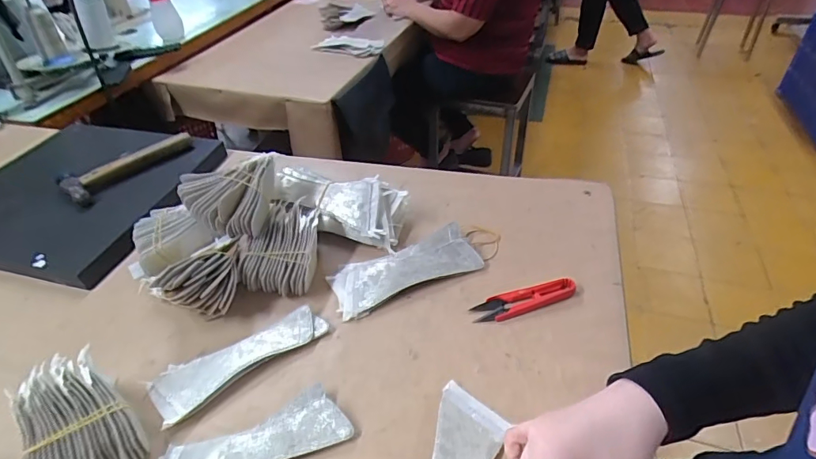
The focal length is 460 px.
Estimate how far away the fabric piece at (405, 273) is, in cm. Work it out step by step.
Opposite edges: (336, 297), (471, 244)
Actual size ≈ 16.8 cm
Size in pixels = sqrt((471 - 336)^2 + (297 - 244)^2) = 145 px
Distance = focal length * actual size / size in pixels = 460 * 16.8 / 145 = 53.3 cm
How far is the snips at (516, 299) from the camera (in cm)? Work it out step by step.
Opposite edges: (471, 311), (574, 281)
Actual size ≈ 11.7 cm
Size in pixels = sqrt((574 - 471)^2 + (311 - 281)^2) = 107 px
Distance = focal length * actual size / size in pixels = 460 * 11.7 / 107 = 50.3 cm
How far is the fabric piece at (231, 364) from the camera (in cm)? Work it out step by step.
Opposite edges: (154, 406), (311, 311)
Actual size ≈ 18.3 cm
Size in pixels = sqrt((311 - 154)^2 + (406 - 311)^2) = 184 px
Distance = focal length * actual size / size in pixels = 460 * 18.3 / 184 = 45.8 cm
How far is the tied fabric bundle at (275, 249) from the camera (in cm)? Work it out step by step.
Opposite edges: (282, 200), (282, 296)
Actual size ≈ 11.4 cm
Size in pixels = 296 - 200 = 96 px
Distance = focal length * actual size / size in pixels = 460 * 11.4 / 96 = 54.6 cm
